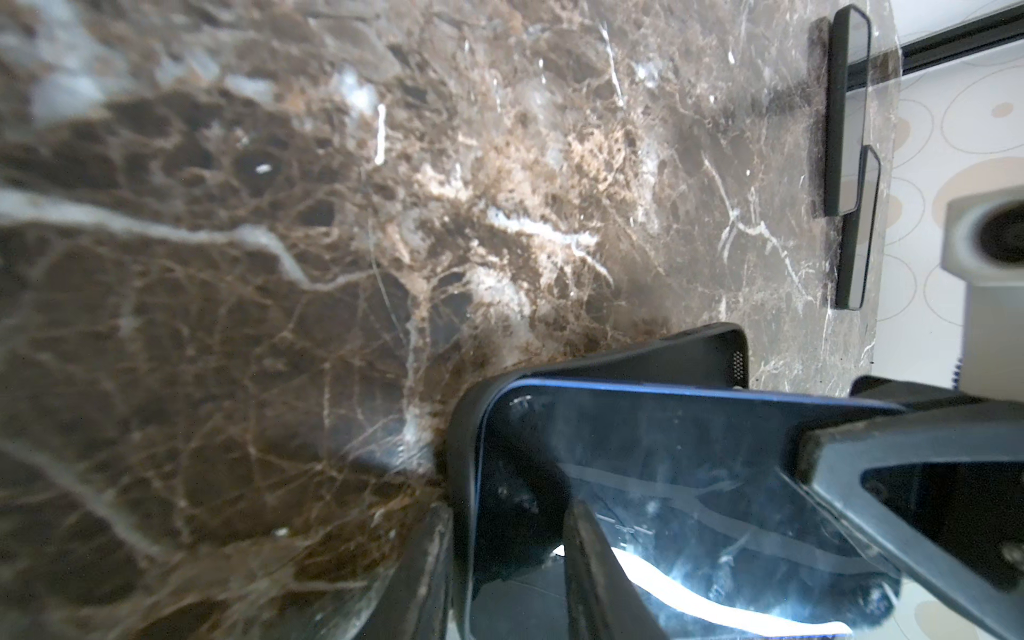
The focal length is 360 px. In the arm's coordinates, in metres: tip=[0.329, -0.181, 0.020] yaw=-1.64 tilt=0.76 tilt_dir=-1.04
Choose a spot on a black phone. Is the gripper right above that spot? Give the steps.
Black phone: pixel (851, 25)
Where the gripper would land: (504, 527)
Offset right in the image ≈ 0.335 m
Offset up in the image ≈ 0.252 m
Image right, in the arm's axes = (cos(yaw), sin(yaw)) = (cos(-1.64), sin(-1.64)) = (-0.069, -0.998)
Image up, in the arm's axes = (-sin(yaw), cos(yaw)) = (0.998, -0.069)
Move = offset right * image right + offset up * image up = 0.335 * (-0.069, -0.998) + 0.252 * (0.998, -0.069) = (0.228, -0.352) m
Goal = tip + move = (0.329, -0.181) + (0.228, -0.352) = (0.557, -0.533) m
Distance to move = sqrt(0.228^2 + (-0.352)^2) = 0.419 m
Lined up (within 0.02 m)? 0.419 >= 0.02, so no
